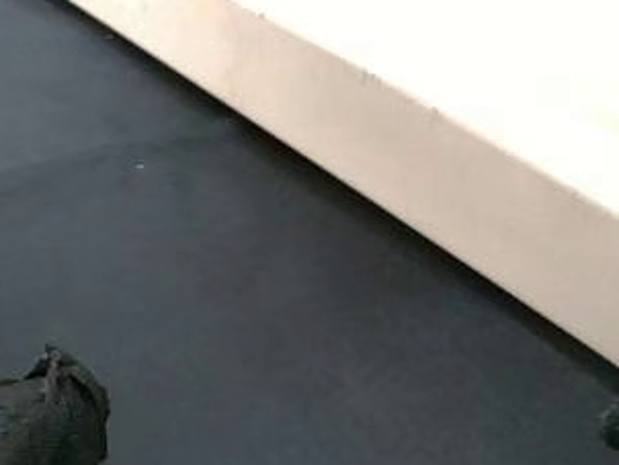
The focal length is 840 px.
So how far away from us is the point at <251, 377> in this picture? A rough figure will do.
8 in
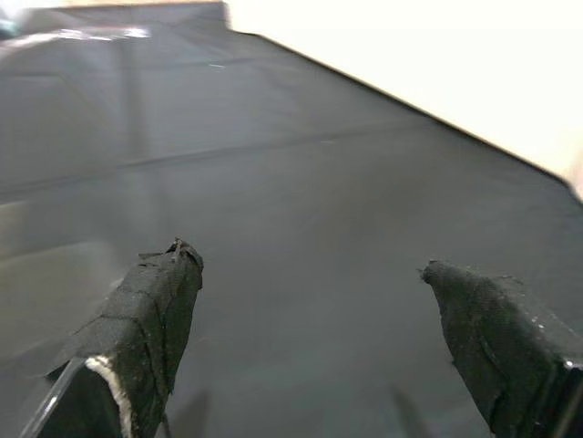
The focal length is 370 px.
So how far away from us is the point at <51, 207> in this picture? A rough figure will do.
8 in
